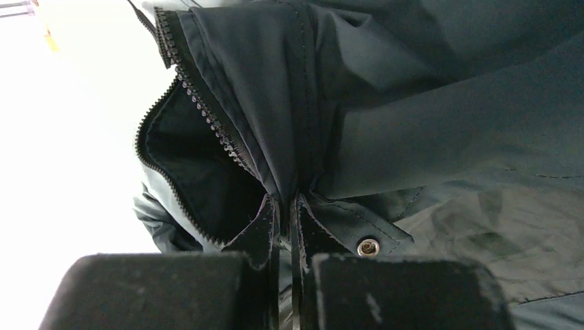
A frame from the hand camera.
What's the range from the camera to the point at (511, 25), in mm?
Its depth is about 111 mm.
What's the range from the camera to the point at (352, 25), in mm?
Its depth is about 145 mm.
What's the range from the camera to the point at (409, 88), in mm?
Its depth is about 146 mm.
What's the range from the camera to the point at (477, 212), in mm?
Its depth is about 155 mm.
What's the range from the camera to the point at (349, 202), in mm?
Its depth is about 162 mm.
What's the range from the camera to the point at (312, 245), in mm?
Its depth is about 83 mm.
